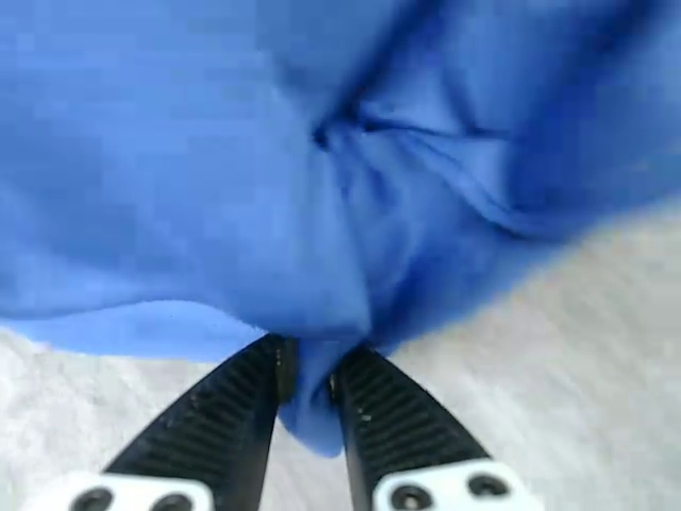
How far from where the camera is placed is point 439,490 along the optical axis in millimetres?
70

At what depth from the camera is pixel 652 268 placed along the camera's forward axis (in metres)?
0.134

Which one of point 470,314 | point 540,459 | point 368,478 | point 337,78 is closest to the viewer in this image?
point 368,478

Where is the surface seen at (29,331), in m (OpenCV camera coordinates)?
(-0.087, 0.024, 0.142)

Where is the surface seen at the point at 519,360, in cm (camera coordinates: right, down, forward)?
(5.8, 3.3, 14.6)

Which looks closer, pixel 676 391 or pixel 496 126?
pixel 496 126

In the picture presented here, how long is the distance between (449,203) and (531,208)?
0.021m

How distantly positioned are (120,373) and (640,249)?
15.5cm

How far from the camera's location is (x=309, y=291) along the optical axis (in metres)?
0.132

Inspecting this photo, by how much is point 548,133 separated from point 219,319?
0.329 ft

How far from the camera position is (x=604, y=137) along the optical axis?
119mm

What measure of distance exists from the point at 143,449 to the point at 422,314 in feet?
0.263

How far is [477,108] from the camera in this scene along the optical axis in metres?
0.117

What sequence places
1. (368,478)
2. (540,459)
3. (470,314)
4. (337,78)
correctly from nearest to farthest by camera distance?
(368,478)
(337,78)
(470,314)
(540,459)

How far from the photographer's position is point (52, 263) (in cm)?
13.5

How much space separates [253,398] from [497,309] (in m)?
0.077

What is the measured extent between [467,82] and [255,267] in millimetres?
71

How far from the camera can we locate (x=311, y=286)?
13.2cm

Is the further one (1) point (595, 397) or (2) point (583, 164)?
(1) point (595, 397)

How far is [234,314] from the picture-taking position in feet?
0.451

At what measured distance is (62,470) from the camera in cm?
16.6

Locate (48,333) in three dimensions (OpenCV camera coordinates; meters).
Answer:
(-0.081, 0.024, 0.141)

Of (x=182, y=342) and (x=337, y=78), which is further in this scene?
(x=182, y=342)
